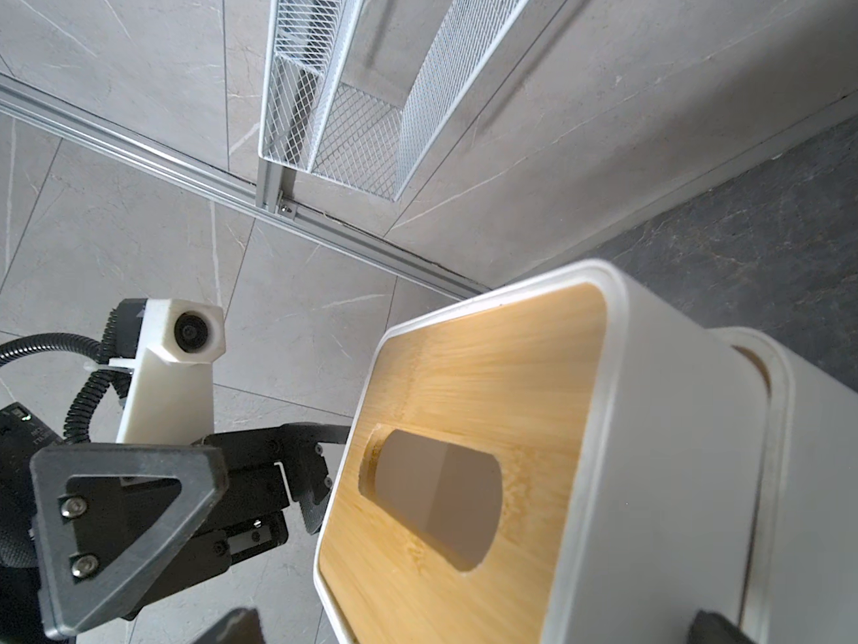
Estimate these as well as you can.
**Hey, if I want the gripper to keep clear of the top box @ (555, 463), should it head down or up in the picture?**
down

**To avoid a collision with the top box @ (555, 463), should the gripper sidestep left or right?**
left

